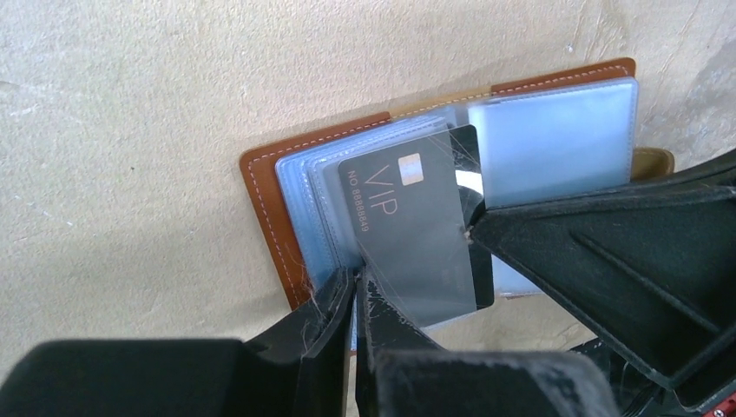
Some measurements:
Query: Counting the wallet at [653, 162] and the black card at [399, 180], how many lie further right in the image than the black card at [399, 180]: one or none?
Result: One.
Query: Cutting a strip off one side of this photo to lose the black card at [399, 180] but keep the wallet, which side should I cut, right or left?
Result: Left.
